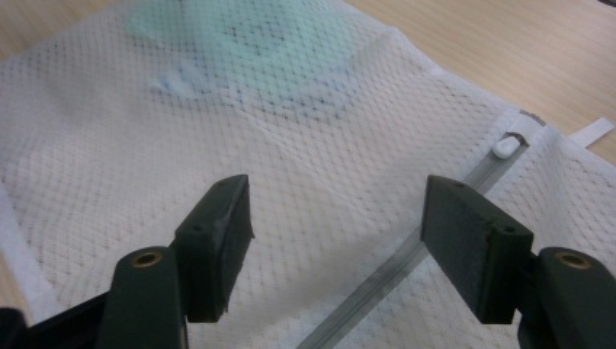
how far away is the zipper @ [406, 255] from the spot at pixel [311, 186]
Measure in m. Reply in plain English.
~0.061 m
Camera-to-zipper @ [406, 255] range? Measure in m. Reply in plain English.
0.156 m or so.
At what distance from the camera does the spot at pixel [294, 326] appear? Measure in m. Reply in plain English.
Roughly 0.141 m.
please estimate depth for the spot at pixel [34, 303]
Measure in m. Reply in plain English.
Somewhere near 0.150 m.
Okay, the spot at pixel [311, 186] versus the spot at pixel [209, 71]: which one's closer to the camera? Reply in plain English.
The spot at pixel [311, 186] sits closer.
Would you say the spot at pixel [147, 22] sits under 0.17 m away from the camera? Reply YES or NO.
NO
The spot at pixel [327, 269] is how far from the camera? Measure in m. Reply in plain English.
The spot at pixel [327, 269] sits about 0.153 m away.
